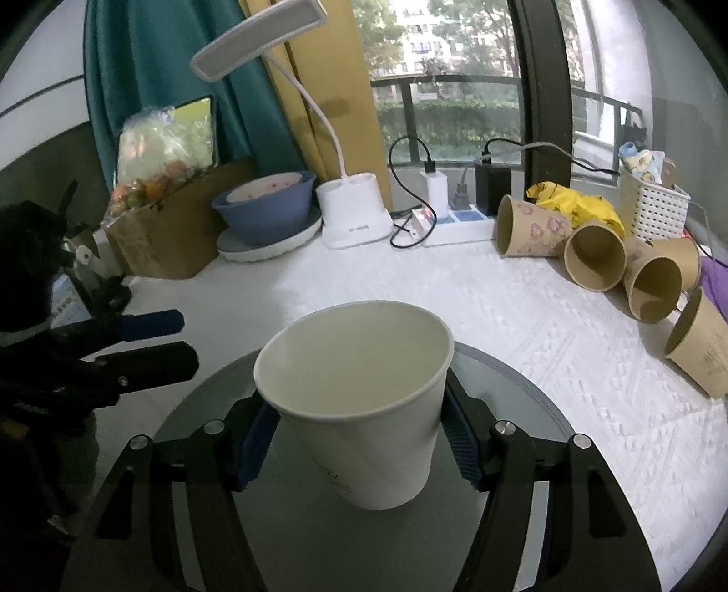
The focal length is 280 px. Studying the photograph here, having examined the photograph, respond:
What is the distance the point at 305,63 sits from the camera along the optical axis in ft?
0.93

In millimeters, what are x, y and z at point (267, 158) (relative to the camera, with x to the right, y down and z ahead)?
(-161, -243, 428)

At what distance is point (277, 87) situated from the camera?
1.036 feet

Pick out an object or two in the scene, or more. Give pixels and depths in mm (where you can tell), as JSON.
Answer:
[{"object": "power strip", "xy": [455, 223], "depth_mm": 333}, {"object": "cardboard box", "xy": [173, 232], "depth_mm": 331}, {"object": "round grey tray", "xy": [523, 410], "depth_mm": 151}, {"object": "white basket", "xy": [655, 205]}, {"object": "white paper cup", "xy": [364, 410]}, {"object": "plate", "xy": [272, 251], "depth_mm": 367}]

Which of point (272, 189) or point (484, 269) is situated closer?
point (484, 269)

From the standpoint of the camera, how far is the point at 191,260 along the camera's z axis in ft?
1.23

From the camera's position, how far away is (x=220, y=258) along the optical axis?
41.5 centimetres

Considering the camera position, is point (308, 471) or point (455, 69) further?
point (455, 69)

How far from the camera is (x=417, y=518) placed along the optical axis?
0.372 feet

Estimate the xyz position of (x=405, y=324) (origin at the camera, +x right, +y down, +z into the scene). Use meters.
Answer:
(0.018, 0.011, 0.112)

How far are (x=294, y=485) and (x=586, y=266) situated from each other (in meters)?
0.35

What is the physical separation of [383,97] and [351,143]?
0.14 m

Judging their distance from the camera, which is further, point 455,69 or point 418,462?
point 455,69

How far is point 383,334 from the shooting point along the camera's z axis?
0.11 m

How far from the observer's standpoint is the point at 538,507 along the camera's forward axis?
97mm

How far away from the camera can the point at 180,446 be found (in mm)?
67

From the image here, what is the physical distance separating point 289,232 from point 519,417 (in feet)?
1.18

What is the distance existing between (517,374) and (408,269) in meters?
0.17
